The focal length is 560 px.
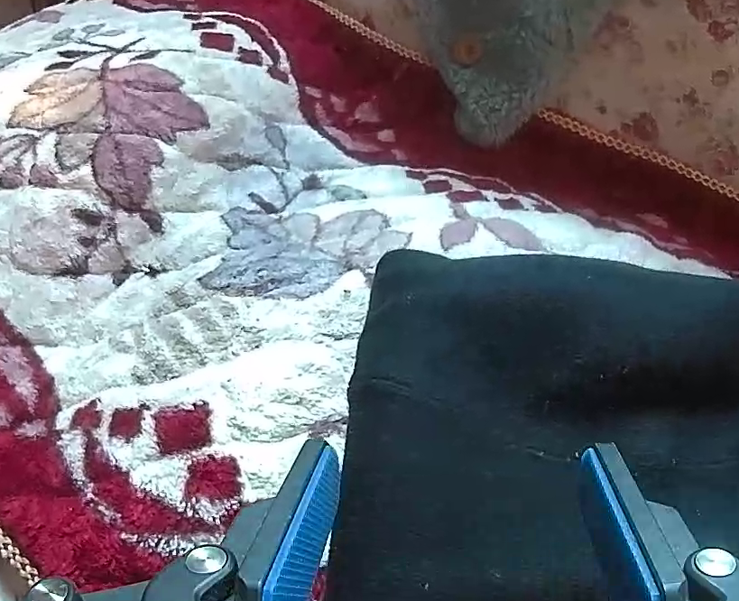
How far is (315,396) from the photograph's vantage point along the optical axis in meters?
0.251

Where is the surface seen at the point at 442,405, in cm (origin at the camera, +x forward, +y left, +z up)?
(17.0, -2.2, -3.3)

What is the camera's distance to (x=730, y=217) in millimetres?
396

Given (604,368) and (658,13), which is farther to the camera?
(658,13)

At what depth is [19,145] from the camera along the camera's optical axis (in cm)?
31.4

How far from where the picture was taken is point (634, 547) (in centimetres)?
7.5

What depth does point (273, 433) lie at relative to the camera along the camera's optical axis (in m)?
0.236

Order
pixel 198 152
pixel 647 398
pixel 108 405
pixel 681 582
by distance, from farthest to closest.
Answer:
1. pixel 198 152
2. pixel 108 405
3. pixel 647 398
4. pixel 681 582

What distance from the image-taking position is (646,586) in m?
0.066

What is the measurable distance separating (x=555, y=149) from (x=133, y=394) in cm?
38.0

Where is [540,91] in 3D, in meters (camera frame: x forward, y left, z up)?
(0.436, -0.140, 0.181)

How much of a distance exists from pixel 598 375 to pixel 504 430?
40mm

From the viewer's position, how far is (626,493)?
89 mm

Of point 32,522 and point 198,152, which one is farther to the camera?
point 198,152

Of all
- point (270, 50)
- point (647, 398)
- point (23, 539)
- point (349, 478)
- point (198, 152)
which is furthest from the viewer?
point (270, 50)

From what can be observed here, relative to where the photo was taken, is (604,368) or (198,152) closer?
(604,368)

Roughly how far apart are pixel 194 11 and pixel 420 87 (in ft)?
0.775

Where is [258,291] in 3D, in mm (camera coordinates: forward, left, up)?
(314, 64, 5)

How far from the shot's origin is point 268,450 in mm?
229

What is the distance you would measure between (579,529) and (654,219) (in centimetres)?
34.4

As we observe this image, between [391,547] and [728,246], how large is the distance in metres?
0.394

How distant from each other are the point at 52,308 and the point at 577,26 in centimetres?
45.0

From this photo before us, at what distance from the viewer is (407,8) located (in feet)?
1.599
